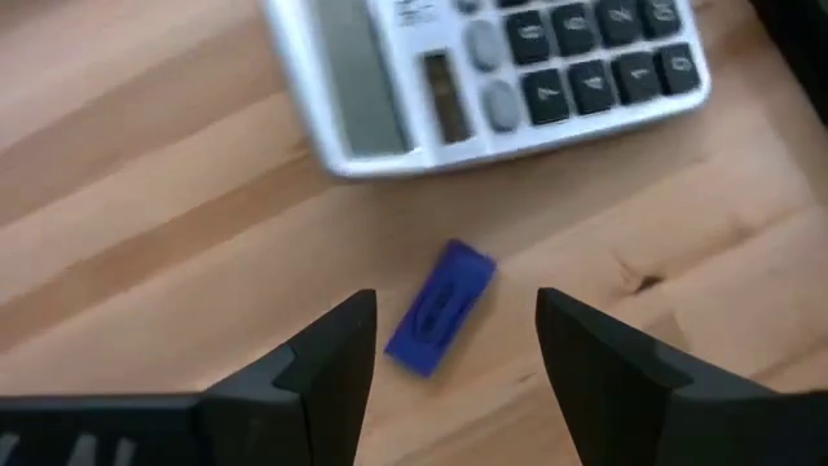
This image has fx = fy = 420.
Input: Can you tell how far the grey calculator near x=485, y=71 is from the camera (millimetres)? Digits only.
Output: 136
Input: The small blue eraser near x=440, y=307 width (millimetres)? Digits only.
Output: 20
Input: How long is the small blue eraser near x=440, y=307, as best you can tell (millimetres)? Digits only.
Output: 50
